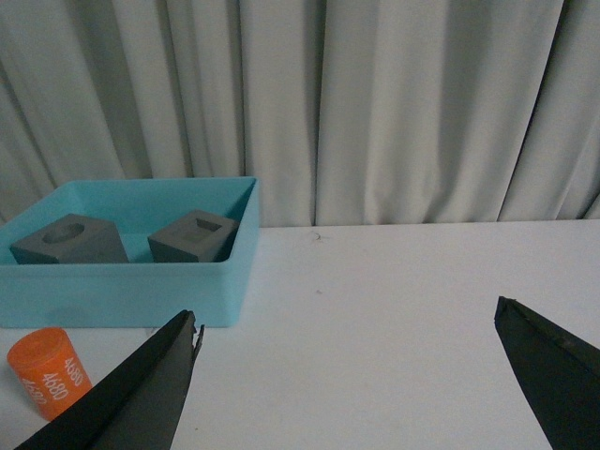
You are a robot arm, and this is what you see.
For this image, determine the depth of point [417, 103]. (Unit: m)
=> 0.540 meters.
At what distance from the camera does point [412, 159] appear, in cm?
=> 58.6 centimeters.
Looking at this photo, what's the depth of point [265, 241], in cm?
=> 61.8 centimeters.
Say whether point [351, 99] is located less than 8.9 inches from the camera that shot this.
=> No.
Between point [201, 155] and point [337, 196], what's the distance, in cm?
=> 22.9 centimeters.
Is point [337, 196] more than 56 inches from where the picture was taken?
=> No.
